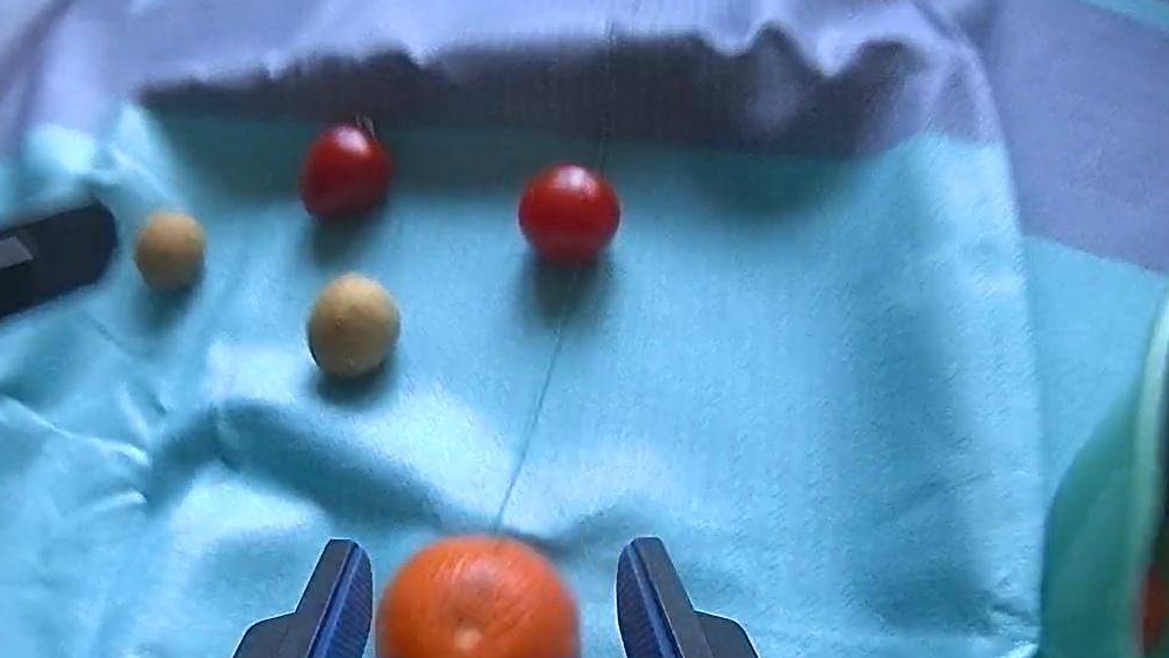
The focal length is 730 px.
Would the lens need a longer focus distance for the red cherry tomato located at (565, 214) than for the orange located at (475, 629)?

yes

To tow the small tan fruit located at (350, 321) over to the red cherry tomato located at (565, 214), which way should the robot drag it, left or right?

right

Turning the picture a quarter turn clockwise, is the small tan fruit located at (350, 321) then above or below the red cherry tomato located at (565, 214)?

above

